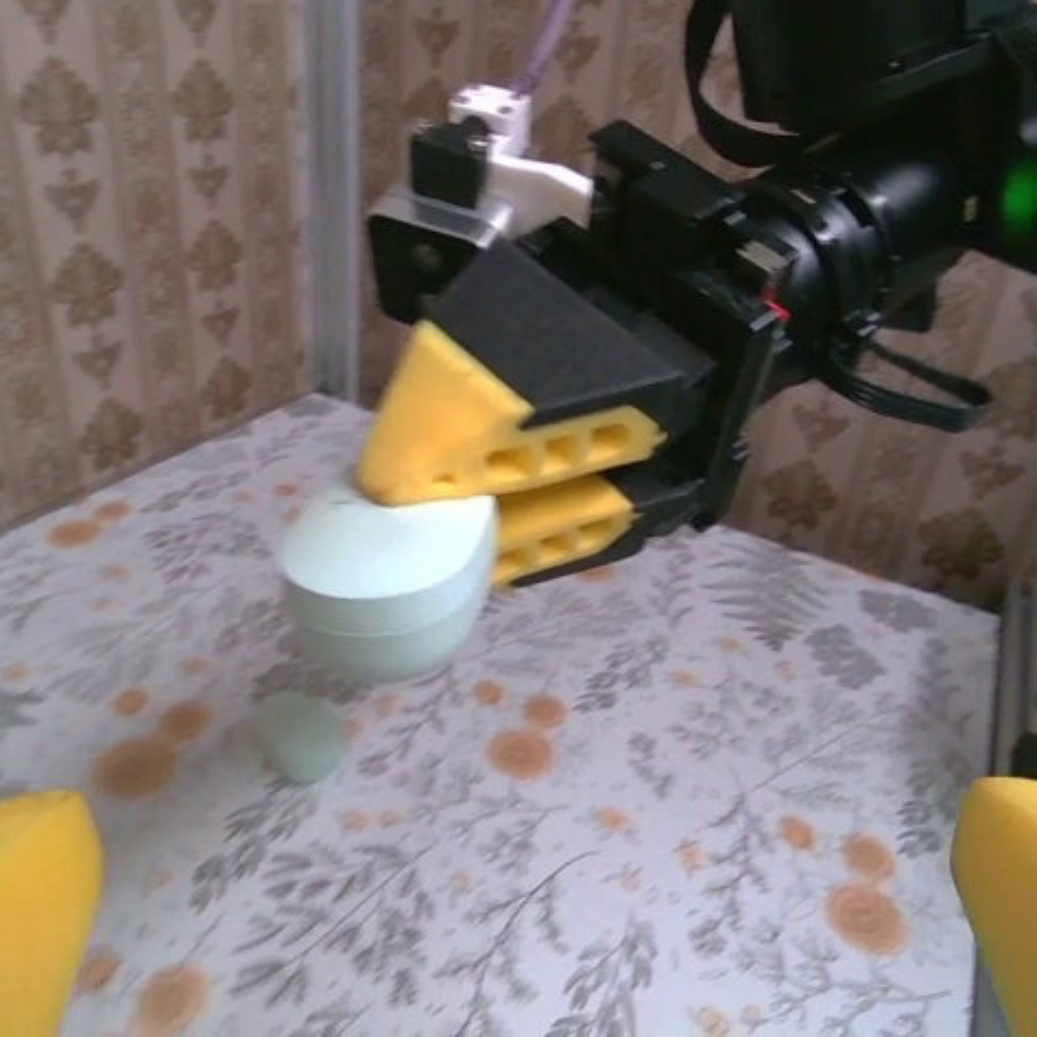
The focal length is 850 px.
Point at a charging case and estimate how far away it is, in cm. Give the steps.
Position in the image: (383, 583)
Endpoints: (283, 579), (487, 592)
Size in the image = √((487 - 283)² + (592 - 579)²) = 204 px
Actual size ≈ 4.1 cm
Depth = focal length × actual size / size in the image = 850 × 4.1 / 204 = 17.1 cm
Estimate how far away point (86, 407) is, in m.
0.738
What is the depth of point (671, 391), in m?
0.181
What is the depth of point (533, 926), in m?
0.414
